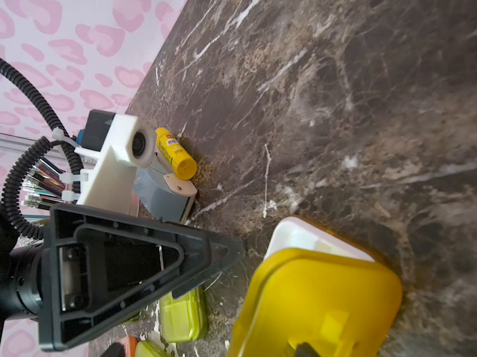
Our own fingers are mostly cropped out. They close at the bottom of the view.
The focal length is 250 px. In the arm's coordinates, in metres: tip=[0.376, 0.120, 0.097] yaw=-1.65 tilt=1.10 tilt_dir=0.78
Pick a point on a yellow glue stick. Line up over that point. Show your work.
Yellow glue stick: at (183, 164)
Spot straight below the gripper: (248, 346)
Error right in the image ≈ -0.152 m
Error up in the image ≈ 0.128 m
Image right, in the arm's axes = (cos(yaw), sin(yaw)) = (cos(-1.65), sin(-1.65)) = (-0.079, -0.997)
Image up, in the arm's axes = (-sin(yaw), cos(yaw)) = (0.997, -0.079)
Move = error right × image right + error up × image up = -0.152 × (-0.079, -0.997) + 0.128 × (0.997, -0.079) = (0.140, 0.141) m
New position = tip + move = (0.376, 0.120) + (0.140, 0.141) = (0.516, 0.261) m
Distance to move = √(0.140² + 0.141²) = 0.199 m
Lined up before moving (within 0.02 m)? 0.199 ≥ 0.02, so no
